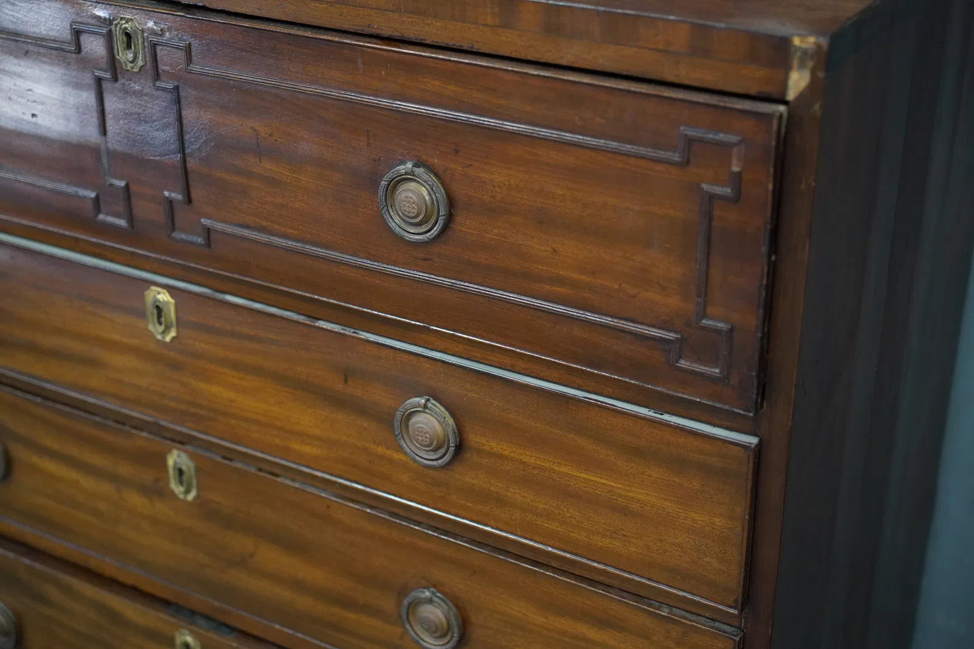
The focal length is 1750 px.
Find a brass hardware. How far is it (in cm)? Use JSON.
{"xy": [414, 201], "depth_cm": 129.4}
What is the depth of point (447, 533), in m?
1.425
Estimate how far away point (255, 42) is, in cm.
132.2
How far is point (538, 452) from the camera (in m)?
1.338
